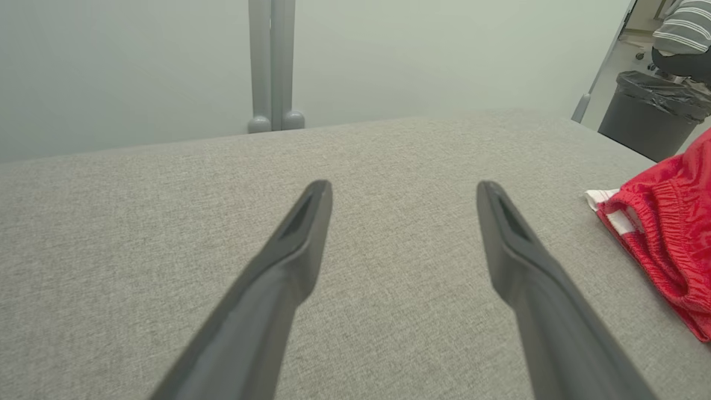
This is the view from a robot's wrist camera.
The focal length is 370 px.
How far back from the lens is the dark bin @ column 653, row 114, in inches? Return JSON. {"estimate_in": 38.1}
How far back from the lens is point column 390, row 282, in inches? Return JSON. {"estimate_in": 8.9}
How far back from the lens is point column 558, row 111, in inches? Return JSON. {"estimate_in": 42.0}
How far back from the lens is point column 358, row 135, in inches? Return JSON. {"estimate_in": 15.5}
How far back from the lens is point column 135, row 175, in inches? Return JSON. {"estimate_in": 11.5}
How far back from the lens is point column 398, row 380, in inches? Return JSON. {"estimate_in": 7.2}
